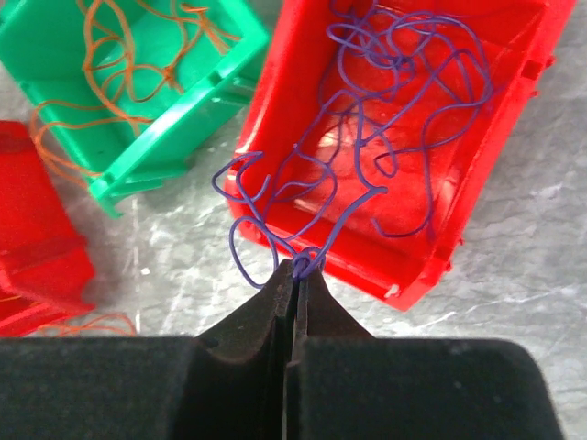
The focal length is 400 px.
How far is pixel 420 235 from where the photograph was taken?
0.262m

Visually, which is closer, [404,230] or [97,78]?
[404,230]

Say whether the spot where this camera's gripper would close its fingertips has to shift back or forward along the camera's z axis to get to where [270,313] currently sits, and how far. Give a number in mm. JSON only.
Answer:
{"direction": "back", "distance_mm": 58}

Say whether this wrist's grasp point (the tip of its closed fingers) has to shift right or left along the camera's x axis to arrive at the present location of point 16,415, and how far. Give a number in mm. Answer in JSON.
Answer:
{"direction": "left", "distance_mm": 23}

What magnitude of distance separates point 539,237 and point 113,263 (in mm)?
330

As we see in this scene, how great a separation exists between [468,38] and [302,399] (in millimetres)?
250

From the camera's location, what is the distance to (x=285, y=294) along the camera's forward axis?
106 millimetres

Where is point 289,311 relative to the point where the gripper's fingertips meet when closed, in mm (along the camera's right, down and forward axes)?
(-3, 3, -55)

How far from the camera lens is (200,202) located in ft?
1.024

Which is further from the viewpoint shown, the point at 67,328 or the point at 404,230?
the point at 67,328

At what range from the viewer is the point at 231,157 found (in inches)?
11.69

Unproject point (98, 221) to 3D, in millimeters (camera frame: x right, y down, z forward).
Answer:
(-165, 1, 346)

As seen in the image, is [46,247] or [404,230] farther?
[46,247]

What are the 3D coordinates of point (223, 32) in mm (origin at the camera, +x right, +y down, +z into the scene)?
(-48, -128, 273)

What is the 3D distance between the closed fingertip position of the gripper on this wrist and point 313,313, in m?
0.058

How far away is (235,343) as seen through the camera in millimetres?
74

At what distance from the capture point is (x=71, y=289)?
1.061 feet

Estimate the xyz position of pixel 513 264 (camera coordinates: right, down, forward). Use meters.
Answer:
(0.143, 0.029, 0.251)

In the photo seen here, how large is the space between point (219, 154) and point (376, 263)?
0.142 meters

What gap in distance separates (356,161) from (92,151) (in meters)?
0.187

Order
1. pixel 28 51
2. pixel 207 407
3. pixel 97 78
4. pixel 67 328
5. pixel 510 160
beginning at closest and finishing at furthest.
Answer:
pixel 207 407 < pixel 510 160 < pixel 28 51 < pixel 97 78 < pixel 67 328

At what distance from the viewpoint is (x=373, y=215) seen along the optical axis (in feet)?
0.884

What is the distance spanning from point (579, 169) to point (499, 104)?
0.336 feet

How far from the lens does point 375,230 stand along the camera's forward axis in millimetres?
271

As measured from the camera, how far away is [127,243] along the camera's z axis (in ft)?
1.119

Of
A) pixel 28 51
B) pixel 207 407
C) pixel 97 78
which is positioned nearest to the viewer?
pixel 207 407

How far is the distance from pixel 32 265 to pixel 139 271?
0.076m
